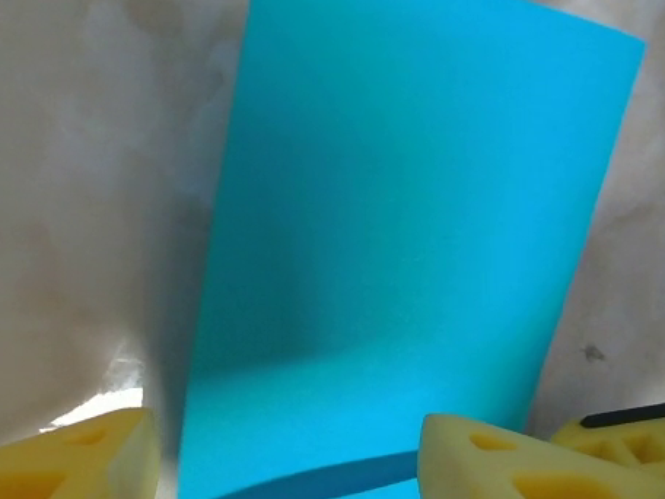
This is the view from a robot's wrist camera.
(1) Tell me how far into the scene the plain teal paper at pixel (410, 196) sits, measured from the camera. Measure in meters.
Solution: 0.114
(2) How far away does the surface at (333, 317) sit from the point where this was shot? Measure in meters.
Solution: 0.114
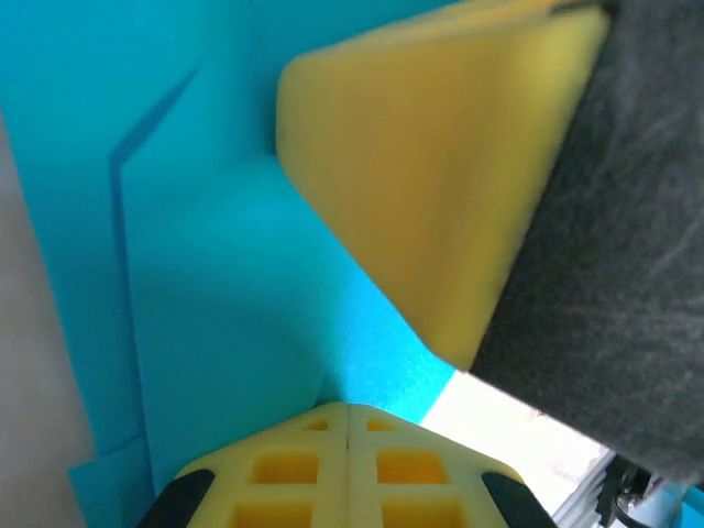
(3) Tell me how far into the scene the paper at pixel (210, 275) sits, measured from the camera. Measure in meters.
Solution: 0.063
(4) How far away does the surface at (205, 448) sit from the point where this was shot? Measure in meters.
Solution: 0.072
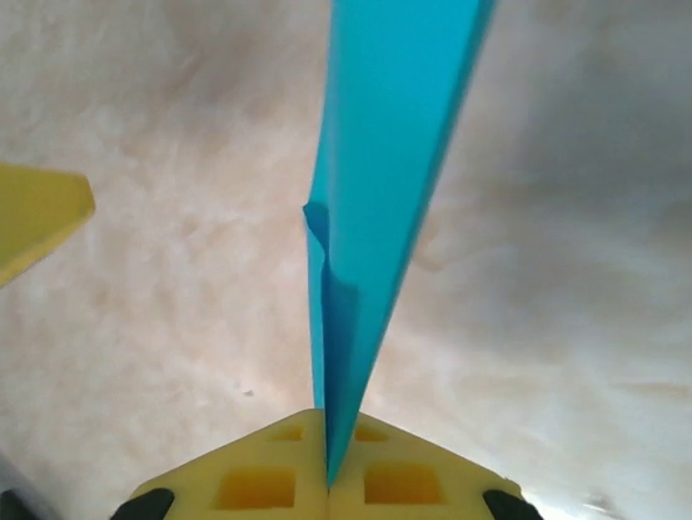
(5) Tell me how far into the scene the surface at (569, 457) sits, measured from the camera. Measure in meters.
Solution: 0.184
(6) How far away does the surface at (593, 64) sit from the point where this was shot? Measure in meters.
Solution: 0.178
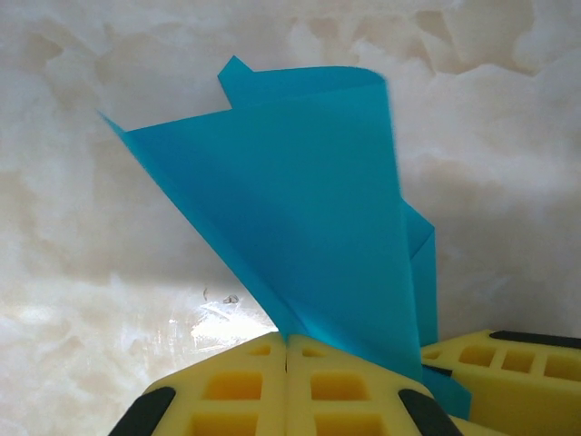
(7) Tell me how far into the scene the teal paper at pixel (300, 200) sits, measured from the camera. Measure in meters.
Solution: 0.122
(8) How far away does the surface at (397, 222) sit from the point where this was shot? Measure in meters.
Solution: 0.128
